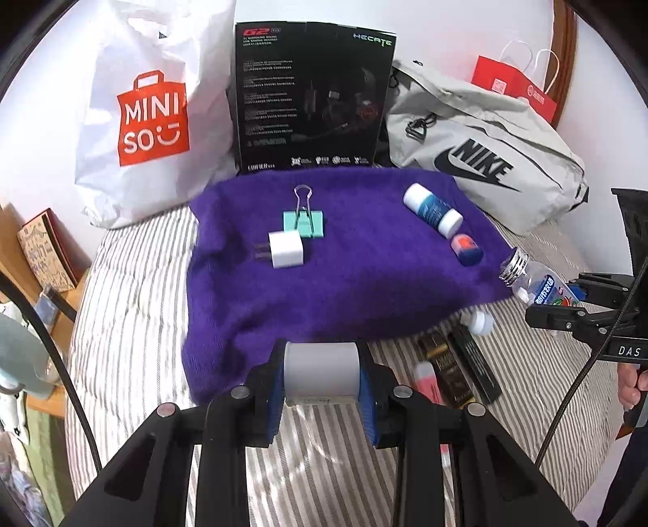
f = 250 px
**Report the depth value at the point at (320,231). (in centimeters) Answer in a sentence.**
Relative to the camera, the point at (320,231) sits at a depth of 25.4 cm.

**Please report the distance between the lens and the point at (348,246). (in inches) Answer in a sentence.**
From the viewpoint of this photo, the point at (348,246) is 9.9 in away.

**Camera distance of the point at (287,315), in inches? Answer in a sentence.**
Relative to the camera, the point at (287,315) sits at a depth of 7.8 in.

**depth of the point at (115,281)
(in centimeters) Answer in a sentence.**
From the viewpoint of this photo, the point at (115,281) is 21.1 cm away.

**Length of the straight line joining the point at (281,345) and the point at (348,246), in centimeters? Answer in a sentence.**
The direct distance between the point at (281,345) and the point at (348,246) works out to 16.6 cm.

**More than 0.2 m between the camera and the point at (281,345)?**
no

